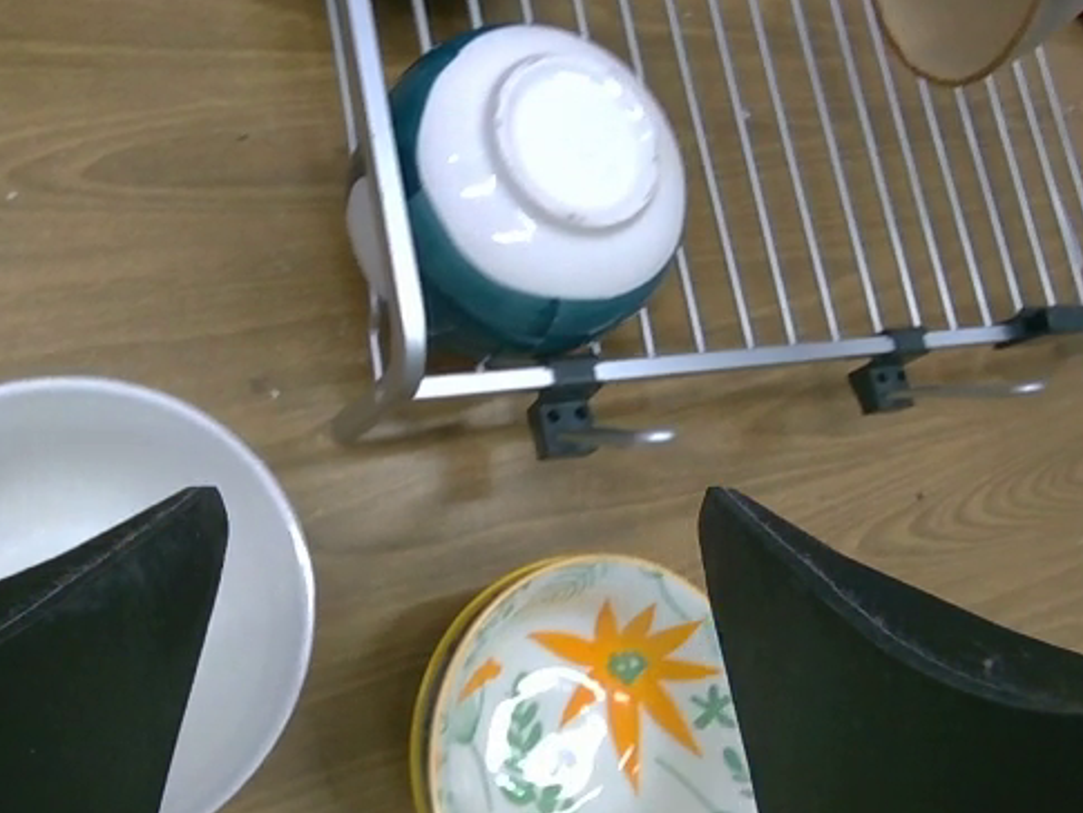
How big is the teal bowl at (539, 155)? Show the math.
Physical span ≈ 10.2 cm
Edges: (517, 25), (573, 348)
Span in the image = √((573 - 517)² + (348 - 25)²) = 328 px
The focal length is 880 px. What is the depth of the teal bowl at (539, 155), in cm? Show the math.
Depth = focal length · physical span / span in the image = 880 · 10.2 / 328 = 27.4 cm
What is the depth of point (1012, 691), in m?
0.065
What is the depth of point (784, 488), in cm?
39.7
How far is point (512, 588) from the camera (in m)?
0.270
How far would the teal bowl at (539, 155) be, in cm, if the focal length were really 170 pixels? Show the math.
Depth = focal length · physical span / span in the image = 170 · 10.2 / 328 = 5.3 cm
